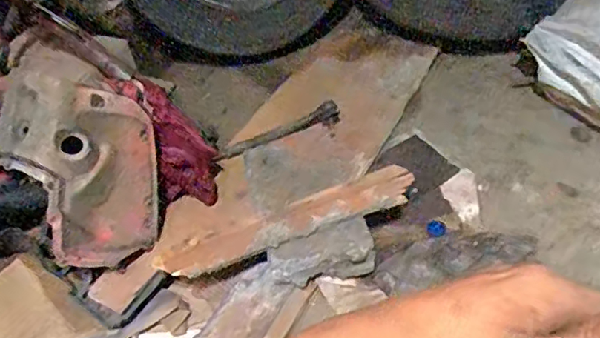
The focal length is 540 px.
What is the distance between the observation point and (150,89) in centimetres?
98.4

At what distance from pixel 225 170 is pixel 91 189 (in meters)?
0.24

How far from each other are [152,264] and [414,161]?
0.51 metres

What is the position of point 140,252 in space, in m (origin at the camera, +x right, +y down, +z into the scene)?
(-0.260, 0.136, 0.877)

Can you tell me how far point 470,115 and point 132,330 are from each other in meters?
0.77

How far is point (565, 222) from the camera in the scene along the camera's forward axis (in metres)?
0.92

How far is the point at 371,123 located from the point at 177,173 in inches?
15.83

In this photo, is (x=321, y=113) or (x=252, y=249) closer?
(x=252, y=249)

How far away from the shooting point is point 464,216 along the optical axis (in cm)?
94.8

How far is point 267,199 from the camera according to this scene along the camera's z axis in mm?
879

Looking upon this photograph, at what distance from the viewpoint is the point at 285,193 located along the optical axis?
86.6 cm

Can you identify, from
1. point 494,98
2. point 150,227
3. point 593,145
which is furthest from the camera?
point 494,98

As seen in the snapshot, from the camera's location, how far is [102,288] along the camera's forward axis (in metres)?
0.85

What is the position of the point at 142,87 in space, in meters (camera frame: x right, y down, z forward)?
(-0.281, -0.146, 0.971)

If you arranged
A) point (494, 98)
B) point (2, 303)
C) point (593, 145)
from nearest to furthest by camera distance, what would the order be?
point (2, 303) < point (593, 145) < point (494, 98)

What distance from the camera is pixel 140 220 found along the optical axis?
0.88 metres

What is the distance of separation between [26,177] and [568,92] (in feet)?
3.21

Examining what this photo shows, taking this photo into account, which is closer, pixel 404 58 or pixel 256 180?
pixel 256 180

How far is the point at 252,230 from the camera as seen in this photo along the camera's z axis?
0.82 m

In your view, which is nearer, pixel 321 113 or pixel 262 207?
pixel 262 207

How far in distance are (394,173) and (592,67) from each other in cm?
43.1

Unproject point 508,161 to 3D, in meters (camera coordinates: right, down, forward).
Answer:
(0.399, -0.015, 1.023)

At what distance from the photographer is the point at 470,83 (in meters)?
1.18
